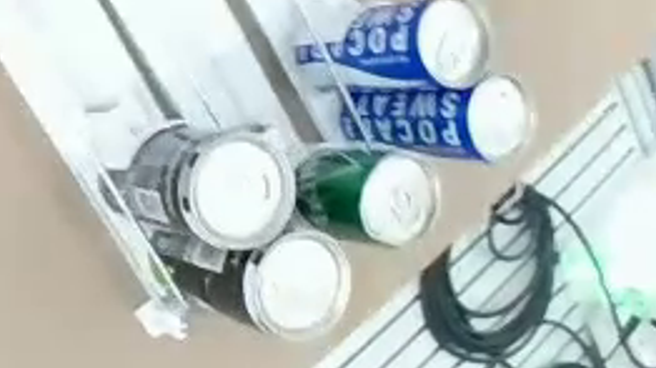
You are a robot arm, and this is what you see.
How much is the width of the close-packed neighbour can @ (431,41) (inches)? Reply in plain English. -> 1.7 in
